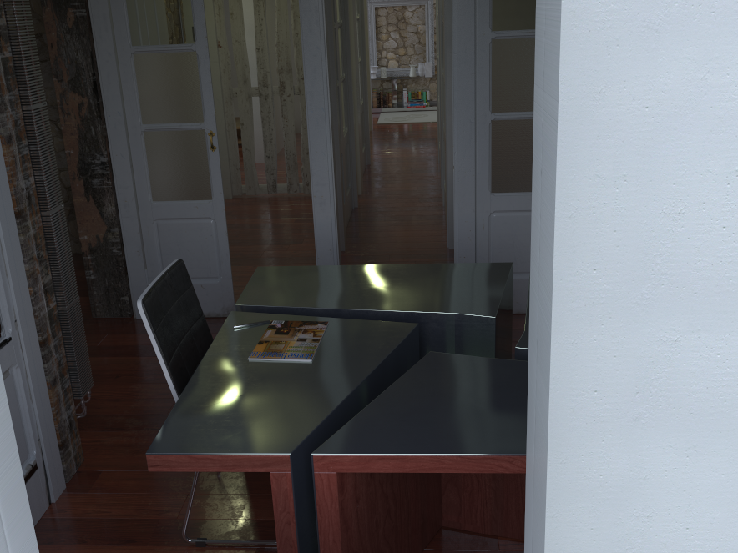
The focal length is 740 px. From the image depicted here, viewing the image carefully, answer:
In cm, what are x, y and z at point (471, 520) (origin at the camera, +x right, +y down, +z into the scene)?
(36, 85, 265)

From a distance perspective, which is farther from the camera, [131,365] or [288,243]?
[288,243]

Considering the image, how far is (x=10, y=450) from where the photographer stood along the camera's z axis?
1396mm

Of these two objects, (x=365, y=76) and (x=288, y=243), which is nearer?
(x=288, y=243)

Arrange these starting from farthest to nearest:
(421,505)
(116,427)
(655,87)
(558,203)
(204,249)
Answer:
1. (204,249)
2. (116,427)
3. (421,505)
4. (558,203)
5. (655,87)

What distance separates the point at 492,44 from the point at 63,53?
92.5 inches

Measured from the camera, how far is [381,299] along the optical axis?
9.71 ft

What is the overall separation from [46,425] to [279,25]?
15.5ft

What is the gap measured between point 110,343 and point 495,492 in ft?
8.35

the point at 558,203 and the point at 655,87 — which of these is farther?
the point at 558,203

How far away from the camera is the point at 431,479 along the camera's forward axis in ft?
8.39

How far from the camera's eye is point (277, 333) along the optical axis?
2699 mm

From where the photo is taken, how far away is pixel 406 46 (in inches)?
468

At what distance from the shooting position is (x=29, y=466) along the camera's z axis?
109 inches

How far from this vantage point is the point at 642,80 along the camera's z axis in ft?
3.61

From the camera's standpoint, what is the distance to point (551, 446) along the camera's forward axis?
1.34 m

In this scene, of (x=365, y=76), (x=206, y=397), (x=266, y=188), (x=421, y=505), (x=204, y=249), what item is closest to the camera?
(x=206, y=397)

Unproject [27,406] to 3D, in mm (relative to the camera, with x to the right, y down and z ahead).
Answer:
(-1245, 472, 2734)

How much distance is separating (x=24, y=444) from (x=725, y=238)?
98.2 inches

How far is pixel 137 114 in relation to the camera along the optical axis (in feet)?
13.4

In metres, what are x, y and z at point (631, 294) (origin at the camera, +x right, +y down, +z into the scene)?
(0.43, 0.03, 1.23)

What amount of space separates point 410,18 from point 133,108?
28.0ft

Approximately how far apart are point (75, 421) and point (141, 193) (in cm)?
158
